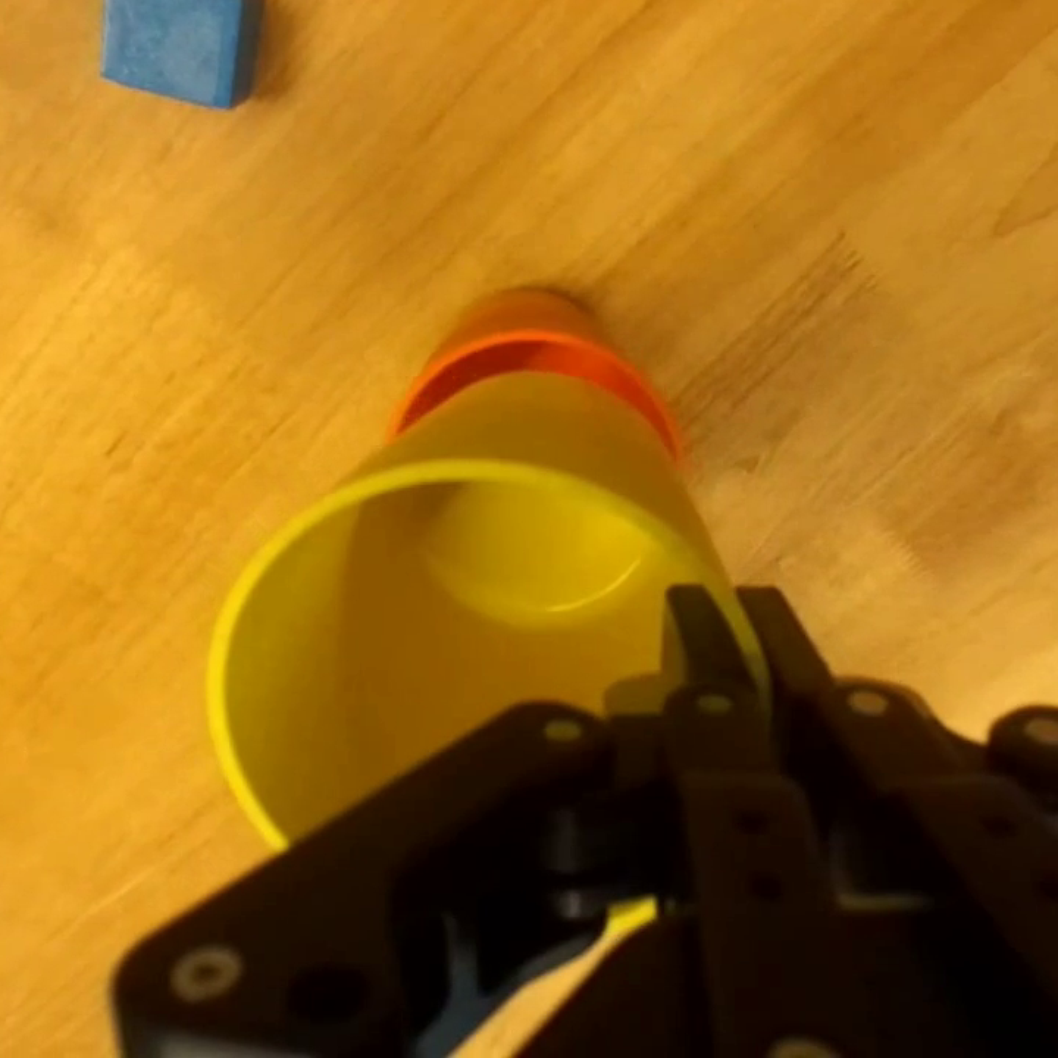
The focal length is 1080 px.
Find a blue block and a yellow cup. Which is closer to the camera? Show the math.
Blue block: at (180, 41), depth ≈ 27.8 cm
Yellow cup: at (454, 597), depth ≈ 21.9 cm
Comparison: 21.9 < 27.8
Closer to the camera: yellow cup
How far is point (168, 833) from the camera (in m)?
0.437
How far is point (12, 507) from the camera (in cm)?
37.0
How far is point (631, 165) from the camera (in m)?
0.324
